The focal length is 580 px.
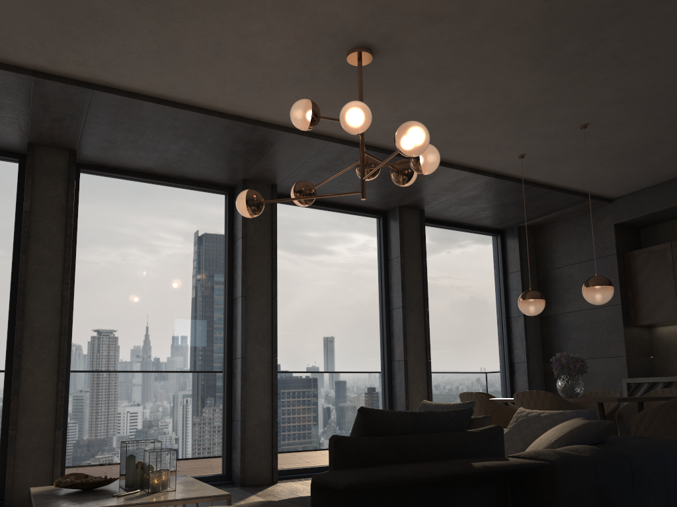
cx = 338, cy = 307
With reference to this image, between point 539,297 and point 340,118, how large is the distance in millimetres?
2780

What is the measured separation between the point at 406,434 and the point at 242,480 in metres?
3.66

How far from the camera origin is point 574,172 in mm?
6024

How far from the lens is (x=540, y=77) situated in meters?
4.19

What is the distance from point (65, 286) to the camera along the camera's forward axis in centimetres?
495

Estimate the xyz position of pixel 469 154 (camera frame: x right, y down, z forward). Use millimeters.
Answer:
(1237, -1443, 5505)

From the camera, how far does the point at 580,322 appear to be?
7180 mm

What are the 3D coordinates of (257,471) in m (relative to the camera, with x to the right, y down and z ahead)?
(-0.77, 1.57, 5.57)

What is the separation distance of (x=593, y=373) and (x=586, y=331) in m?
0.52

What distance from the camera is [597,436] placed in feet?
8.23

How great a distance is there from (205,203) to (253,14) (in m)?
2.76

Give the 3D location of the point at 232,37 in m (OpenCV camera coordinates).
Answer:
(-0.66, -1.69, 3.65)

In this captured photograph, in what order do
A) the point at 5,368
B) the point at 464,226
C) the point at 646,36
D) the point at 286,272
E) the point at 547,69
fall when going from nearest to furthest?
the point at 646,36
the point at 547,69
the point at 5,368
the point at 286,272
the point at 464,226

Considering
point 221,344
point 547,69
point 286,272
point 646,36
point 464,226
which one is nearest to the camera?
point 646,36

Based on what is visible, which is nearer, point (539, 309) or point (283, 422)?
point (539, 309)

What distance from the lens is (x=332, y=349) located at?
646cm

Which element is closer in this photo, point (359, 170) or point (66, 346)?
point (359, 170)

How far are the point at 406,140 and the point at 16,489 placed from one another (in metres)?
4.01

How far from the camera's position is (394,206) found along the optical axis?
6.86 metres

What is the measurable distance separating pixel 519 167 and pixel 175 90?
340cm

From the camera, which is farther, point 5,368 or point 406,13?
point 5,368

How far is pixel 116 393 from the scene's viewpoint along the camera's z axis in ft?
17.4

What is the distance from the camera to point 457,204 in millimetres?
6833
